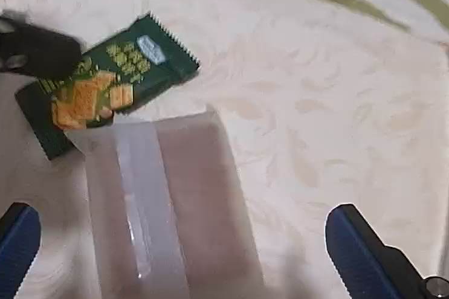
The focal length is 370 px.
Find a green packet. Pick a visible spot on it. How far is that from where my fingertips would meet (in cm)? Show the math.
Where the fingertips would meet: at (180, 209), depth: about 12.9 cm
Green packet: at (119, 74), depth: about 18.9 cm
Forward = object depth - fingertip depth = 18.9 - 12.9 = 6.0 cm
Right of the fingertips: about -3.0 cm
Down from the fingertips: about -5.3 cm
Distance = sqrt(forward^2 + right^2 + down^2) = sqrt(6.0^2 + (-3.0)^2 + (-5.3)^2) = 8.5 cm
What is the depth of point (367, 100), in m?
0.194
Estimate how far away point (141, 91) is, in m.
0.187
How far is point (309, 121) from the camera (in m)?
0.188
